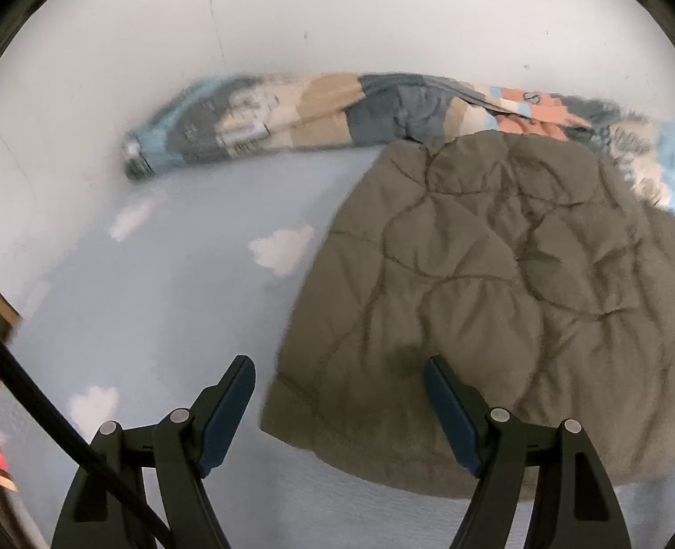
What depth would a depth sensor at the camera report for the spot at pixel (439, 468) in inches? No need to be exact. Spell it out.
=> Four inches.
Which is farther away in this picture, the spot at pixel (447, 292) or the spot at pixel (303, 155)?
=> The spot at pixel (303, 155).
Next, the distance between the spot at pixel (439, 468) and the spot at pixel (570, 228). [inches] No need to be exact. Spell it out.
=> Seven inches.
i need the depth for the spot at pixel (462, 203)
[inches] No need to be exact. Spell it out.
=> Seven inches.
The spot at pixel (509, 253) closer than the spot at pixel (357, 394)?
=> No.
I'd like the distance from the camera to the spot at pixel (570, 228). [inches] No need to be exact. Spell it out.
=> Five inches.
